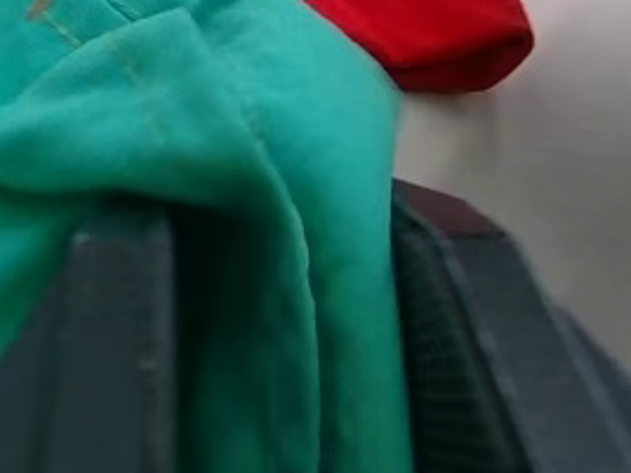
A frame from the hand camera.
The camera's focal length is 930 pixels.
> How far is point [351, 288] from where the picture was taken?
Approximately 0.076 meters.
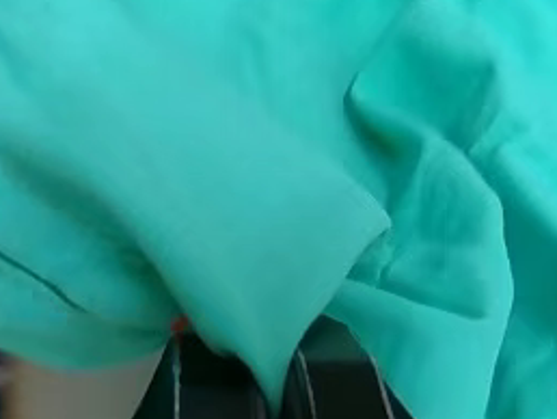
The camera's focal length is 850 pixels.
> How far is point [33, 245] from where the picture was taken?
Approximately 0.100 meters.
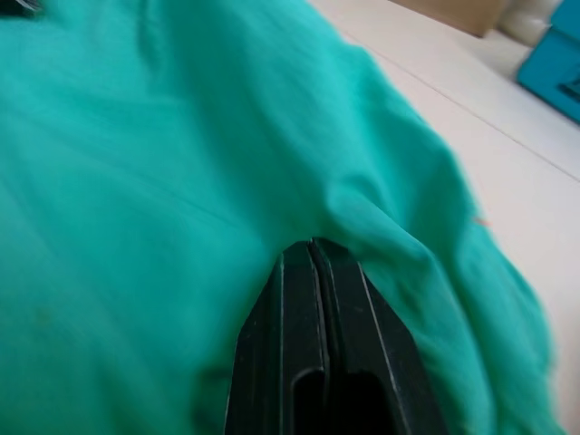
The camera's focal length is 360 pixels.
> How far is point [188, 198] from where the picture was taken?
Approximately 0.099 meters.
